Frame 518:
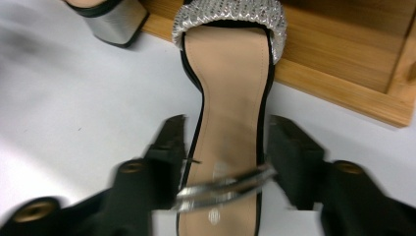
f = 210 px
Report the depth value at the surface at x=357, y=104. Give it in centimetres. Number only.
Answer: 17.8
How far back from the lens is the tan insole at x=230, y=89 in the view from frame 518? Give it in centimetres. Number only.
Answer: 16.6
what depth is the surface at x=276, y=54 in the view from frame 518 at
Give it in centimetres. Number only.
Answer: 17.6
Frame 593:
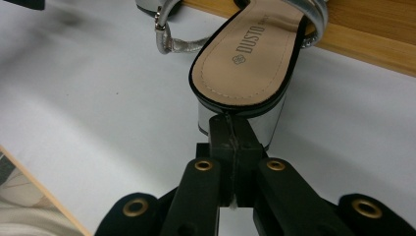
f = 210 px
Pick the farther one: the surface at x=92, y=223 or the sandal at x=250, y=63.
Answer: surface at x=92, y=223
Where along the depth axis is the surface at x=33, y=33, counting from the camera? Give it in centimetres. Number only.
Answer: 29.7
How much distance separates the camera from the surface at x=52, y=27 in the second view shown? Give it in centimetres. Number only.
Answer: 29.2
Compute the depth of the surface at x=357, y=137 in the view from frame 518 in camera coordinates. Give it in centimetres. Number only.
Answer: 17.9
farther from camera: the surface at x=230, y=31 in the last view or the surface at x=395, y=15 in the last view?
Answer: surface at x=395, y=15 in the last view
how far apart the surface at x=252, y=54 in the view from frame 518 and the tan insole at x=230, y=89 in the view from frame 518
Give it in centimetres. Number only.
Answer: 3.3
